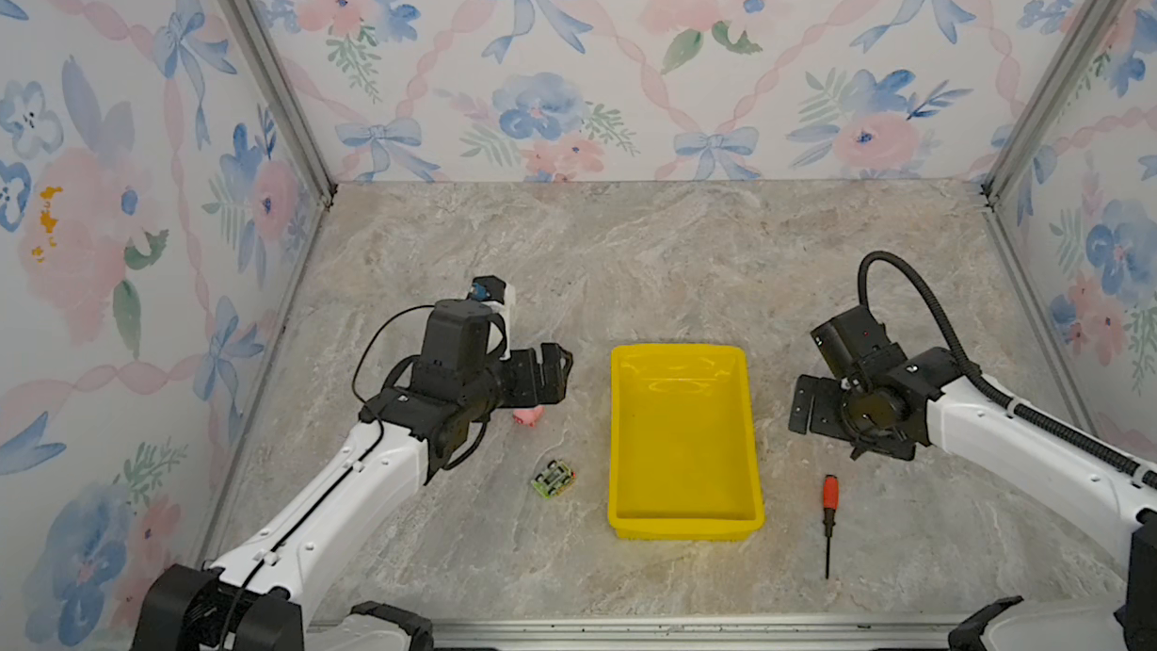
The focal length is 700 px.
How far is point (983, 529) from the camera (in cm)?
86.2
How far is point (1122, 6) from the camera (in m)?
0.954
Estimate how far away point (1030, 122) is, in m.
1.122
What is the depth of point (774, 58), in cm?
107.0
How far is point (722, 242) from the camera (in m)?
1.151
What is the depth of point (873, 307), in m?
1.074
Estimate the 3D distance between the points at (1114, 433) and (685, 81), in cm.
79.2
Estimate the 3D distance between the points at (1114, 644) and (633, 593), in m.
0.478
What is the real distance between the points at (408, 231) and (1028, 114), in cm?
102.1
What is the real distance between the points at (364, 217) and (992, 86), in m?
1.042
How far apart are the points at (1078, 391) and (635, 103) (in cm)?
79.3
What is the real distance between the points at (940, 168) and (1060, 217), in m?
0.208
